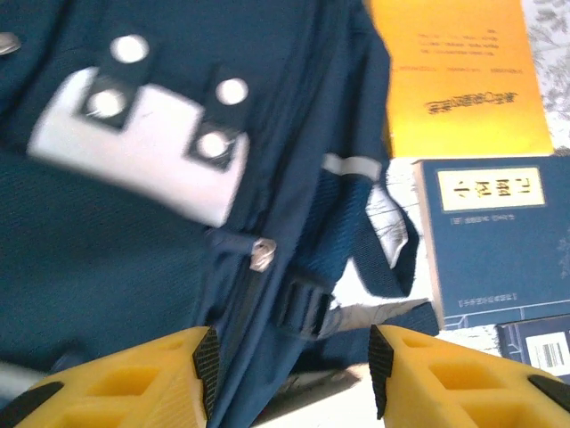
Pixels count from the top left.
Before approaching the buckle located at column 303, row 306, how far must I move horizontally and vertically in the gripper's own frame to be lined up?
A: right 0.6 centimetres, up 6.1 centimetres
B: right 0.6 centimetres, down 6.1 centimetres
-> B
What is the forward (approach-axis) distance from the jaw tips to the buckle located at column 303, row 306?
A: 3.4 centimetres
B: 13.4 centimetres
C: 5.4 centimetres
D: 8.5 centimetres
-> D
